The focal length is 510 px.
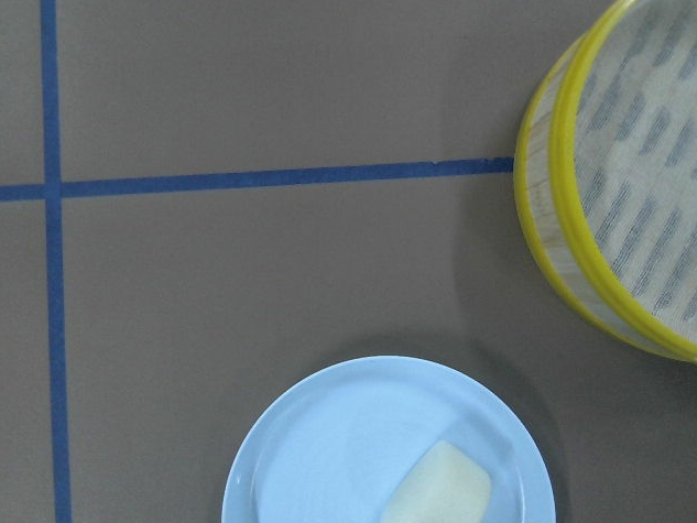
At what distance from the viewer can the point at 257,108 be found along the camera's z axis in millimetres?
324

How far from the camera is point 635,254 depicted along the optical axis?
29.0cm

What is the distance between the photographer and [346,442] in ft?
1.035

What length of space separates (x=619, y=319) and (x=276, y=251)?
0.198 metres

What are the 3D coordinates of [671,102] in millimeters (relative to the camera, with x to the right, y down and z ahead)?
(186, -91, 294)

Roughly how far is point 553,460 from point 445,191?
183 millimetres

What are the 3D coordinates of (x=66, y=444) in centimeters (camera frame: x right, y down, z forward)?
(-17.7, 11.5, 31.8)

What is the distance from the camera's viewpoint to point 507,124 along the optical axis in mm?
324

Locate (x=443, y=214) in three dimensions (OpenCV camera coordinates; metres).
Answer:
(0.060, -0.030, 0.324)

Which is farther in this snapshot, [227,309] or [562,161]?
[227,309]

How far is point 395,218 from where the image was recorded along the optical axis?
1.062 ft

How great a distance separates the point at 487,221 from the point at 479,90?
83 millimetres

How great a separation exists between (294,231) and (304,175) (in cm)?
3.6

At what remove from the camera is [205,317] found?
1.054ft

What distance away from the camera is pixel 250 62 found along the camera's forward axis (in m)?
0.325

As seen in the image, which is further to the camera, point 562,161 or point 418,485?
point 418,485

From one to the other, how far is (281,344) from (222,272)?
58 millimetres

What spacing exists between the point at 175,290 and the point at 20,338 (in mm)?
102

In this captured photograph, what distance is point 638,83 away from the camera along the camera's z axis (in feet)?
0.958

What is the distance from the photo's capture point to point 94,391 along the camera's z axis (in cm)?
32.0
